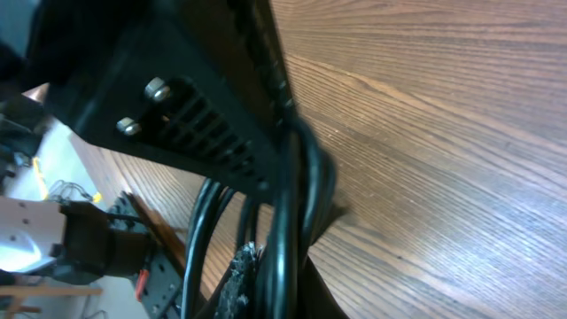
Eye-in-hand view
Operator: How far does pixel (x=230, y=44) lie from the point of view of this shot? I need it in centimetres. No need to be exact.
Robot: 6 centimetres or so.
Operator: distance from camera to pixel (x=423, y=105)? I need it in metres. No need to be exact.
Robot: It's 0.34 metres away.
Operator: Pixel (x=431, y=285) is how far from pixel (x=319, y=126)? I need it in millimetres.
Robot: roughly 226 millimetres
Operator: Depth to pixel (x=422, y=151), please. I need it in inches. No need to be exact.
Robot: About 13 inches from the camera.
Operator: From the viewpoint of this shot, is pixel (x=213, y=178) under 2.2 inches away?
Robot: No
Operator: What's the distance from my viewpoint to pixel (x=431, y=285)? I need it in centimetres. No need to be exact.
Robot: 27 centimetres.
